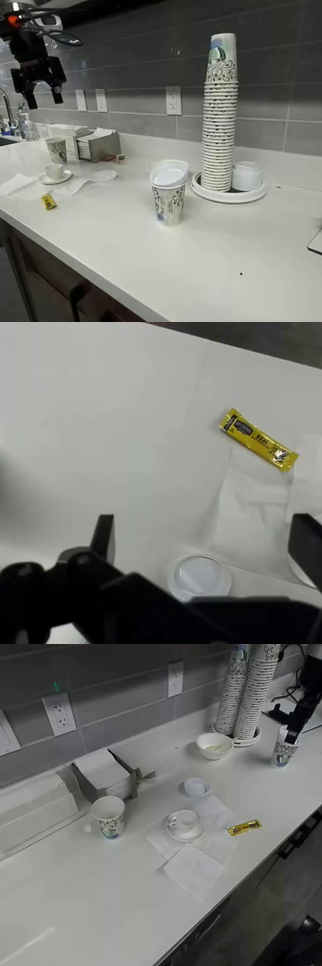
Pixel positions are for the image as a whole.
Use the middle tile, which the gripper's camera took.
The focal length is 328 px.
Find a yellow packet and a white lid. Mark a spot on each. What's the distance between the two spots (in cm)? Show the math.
Yellow packet: pixel (259, 440), depth ~ 41.4 cm
White lid: pixel (200, 577), depth ~ 49.8 cm
Offset in the image plane ~ 20.6 cm
Depth offset = 49.8 - 41.4 = 8.4 cm
Straight-line distance = sqrt(offset in the image plane**2 + depth offset**2) = sqrt(20.6**2 + 8.4**2) = 22.2 cm
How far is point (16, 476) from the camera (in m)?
0.491
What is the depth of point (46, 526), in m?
0.513
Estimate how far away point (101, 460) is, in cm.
46.2
